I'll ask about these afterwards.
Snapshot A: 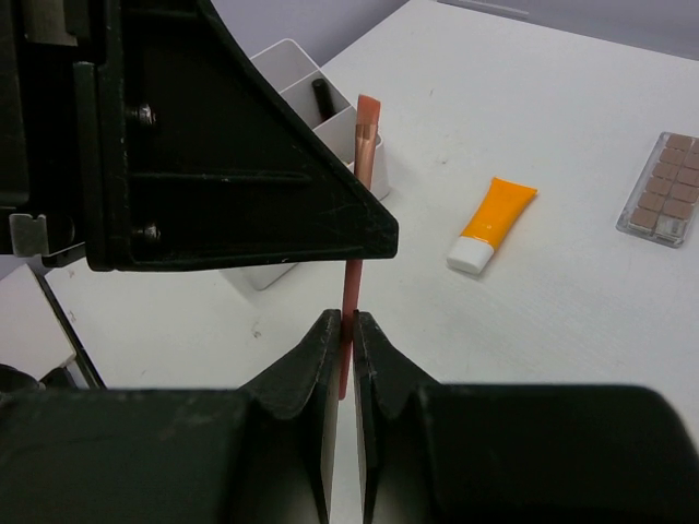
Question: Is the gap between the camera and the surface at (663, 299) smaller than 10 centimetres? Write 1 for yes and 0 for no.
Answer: 0

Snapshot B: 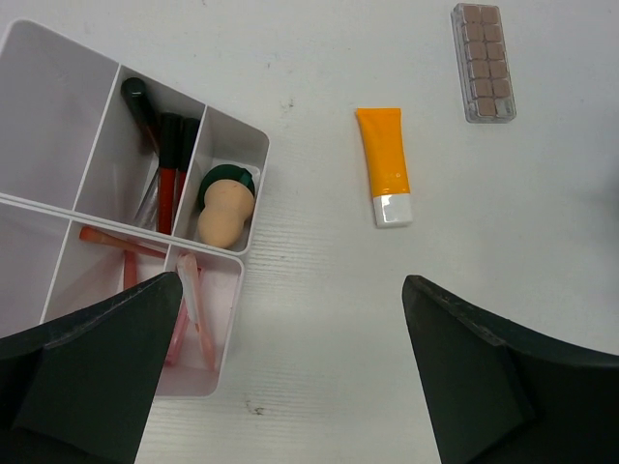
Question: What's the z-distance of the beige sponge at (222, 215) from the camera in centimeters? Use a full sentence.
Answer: Along the camera's viewing axis, the beige sponge at (222, 215) is 26.8 centimetres out.

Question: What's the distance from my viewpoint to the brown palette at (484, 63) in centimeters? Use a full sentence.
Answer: Measured from the camera, the brown palette at (484, 63) is 38.9 centimetres away.

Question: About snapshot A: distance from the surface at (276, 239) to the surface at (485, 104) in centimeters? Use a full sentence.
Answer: Measured point to point, the surface at (276, 239) and the surface at (485, 104) are 47.7 centimetres apart.

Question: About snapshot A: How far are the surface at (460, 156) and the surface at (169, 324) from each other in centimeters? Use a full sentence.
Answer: As the crow flies, the surface at (460, 156) to the surface at (169, 324) is 35.9 centimetres.

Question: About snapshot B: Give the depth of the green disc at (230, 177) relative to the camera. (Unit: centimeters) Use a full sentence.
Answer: The distance between the lens and the green disc at (230, 177) is 30.0 centimetres.

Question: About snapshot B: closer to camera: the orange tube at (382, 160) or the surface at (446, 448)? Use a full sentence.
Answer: Between the orange tube at (382, 160) and the surface at (446, 448), the lens is nearest to the surface at (446, 448).

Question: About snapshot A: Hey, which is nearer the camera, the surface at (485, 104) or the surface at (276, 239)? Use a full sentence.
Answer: Out of the surface at (485, 104) and the surface at (276, 239), closest to the camera is the surface at (276, 239).

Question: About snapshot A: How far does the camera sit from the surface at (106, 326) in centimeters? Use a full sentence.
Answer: Relative to the camera, the surface at (106, 326) sits at a depth of 45.5 centimetres.

